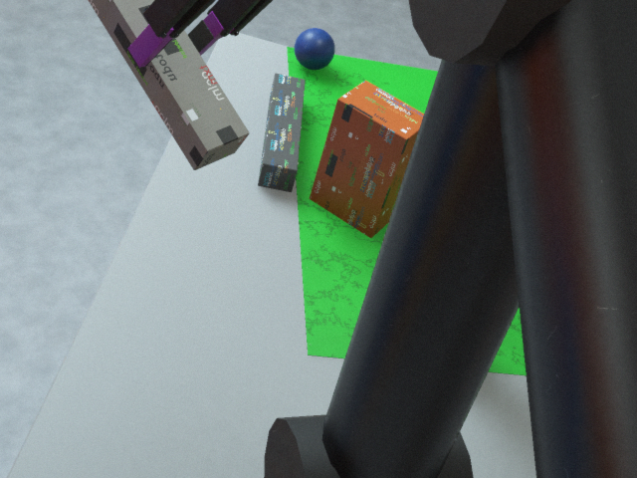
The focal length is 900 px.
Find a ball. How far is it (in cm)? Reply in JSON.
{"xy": [315, 49], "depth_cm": 126.9}
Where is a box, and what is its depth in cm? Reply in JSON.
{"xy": [365, 157], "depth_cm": 101.8}
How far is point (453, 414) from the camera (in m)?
0.522
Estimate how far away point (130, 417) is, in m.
0.824
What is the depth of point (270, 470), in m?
0.641
